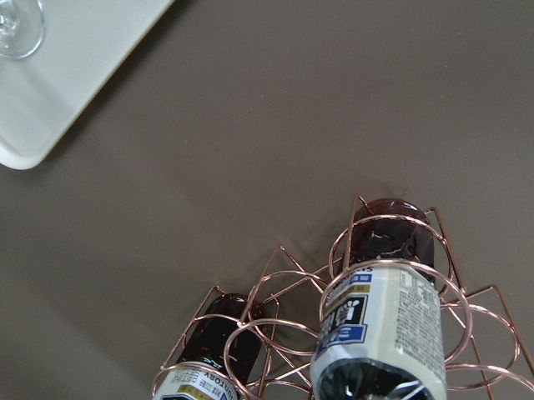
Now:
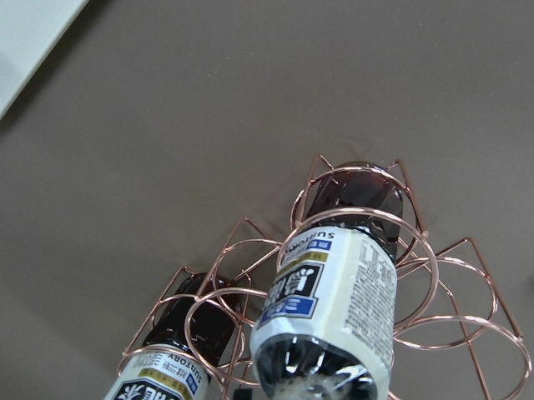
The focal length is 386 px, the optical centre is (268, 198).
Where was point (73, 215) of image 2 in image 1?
[113, 235]
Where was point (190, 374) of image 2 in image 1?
[224, 393]
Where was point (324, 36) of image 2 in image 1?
[354, 75]
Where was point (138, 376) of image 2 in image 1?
[177, 391]
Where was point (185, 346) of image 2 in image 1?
[220, 366]
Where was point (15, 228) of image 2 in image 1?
[59, 246]
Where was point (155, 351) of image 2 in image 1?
[192, 368]
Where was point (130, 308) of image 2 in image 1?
[162, 324]
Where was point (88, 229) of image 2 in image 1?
[126, 249]
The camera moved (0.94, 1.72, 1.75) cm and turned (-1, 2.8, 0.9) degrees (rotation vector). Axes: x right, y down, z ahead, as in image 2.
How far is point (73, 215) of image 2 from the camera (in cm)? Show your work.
Same point in image 1: (113, 235)
Lens distortion: small
Without the rotation = (113, 235) rotated by (1, -2.8, -0.9) degrees = (91, 232)
Shift in x = 91 - 73 = 18 px
Pixels from centre = 91 - 268 = -177 px
Depth = (focal length * move right - pixels from centre * move ahead) / shift = (386 * 0.94 - (-177) * 1.75) / 18 = (362.84 - (-309.75)) / 18 = 672.59 / 18 = 37.4 cm
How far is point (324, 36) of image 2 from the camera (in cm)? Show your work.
Same point in image 1: (354, 75)
Lens distortion: small
Without the rotation = (354, 75) rotated by (1, -2.8, -0.9) degrees = (333, 68)
Shift in y = 68 - 36 = 32 px
Pixels from centre = 68 - 198 = -130 px
Depth = (focal length * move down - pixels from centre * move ahead) / shift = (386 * 1.72 - (-130) * 1.75) / 32 = (663.92 - (-227.5)) / 32 = 891.42 / 32 = 27.9 cm
